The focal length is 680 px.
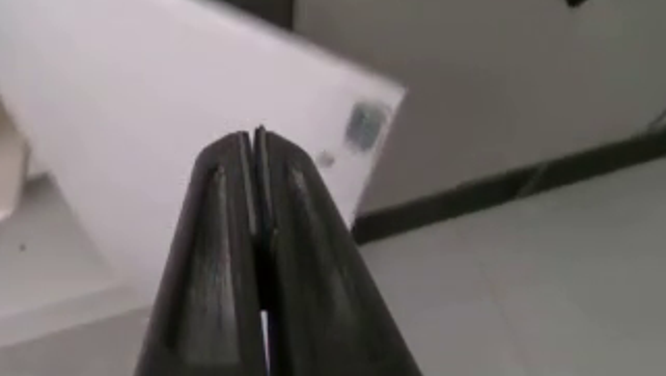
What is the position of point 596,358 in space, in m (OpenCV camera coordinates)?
(0.402, 0.266, 1.155)

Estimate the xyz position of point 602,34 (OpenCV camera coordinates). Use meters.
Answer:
(0.264, -0.155, 0.744)

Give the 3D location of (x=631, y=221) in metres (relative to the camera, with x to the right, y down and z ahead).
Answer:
(0.488, 0.055, 1.248)

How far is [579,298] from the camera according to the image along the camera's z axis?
1.188m

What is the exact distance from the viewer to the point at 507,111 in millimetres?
831

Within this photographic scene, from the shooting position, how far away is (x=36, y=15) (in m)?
0.342

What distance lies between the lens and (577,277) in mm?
1199

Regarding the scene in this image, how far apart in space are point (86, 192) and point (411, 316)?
663mm

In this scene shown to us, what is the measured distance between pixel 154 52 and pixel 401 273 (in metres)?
0.886

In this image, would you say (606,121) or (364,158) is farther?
(606,121)

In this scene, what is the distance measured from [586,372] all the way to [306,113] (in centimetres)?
97.9

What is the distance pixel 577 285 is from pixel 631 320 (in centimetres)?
9.4

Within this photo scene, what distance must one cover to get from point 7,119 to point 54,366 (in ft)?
1.628

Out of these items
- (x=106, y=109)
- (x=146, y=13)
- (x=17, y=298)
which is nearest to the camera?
(x=146, y=13)

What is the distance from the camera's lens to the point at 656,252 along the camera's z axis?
48.50 inches

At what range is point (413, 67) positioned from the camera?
64.9 centimetres

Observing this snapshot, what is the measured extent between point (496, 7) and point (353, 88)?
0.374 metres

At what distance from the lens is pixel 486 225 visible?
1205mm

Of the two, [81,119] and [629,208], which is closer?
[81,119]

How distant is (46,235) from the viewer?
0.949 metres

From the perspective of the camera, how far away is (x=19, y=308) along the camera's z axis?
2.982ft

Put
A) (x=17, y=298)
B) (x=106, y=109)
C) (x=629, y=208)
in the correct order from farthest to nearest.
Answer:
(x=629, y=208), (x=17, y=298), (x=106, y=109)

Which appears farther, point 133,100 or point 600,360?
point 600,360
